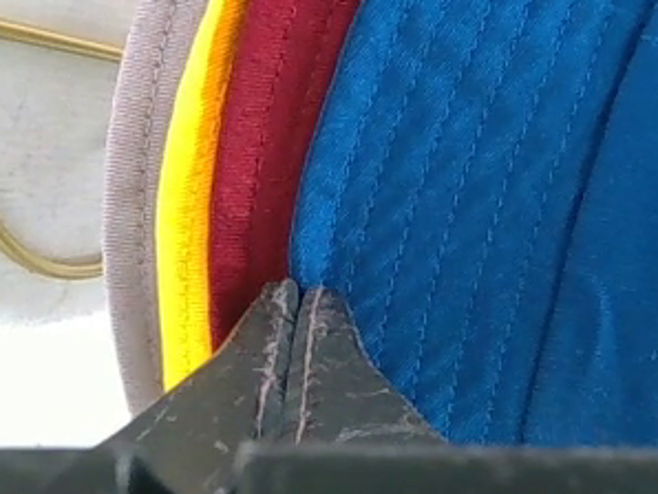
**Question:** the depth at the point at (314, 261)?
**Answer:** Depth: 14.4 centimetres.

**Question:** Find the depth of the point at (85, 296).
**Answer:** About 28.7 centimetres from the camera.

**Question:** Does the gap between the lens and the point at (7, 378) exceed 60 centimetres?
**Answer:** no

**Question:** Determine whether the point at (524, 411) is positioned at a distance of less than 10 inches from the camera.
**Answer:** yes

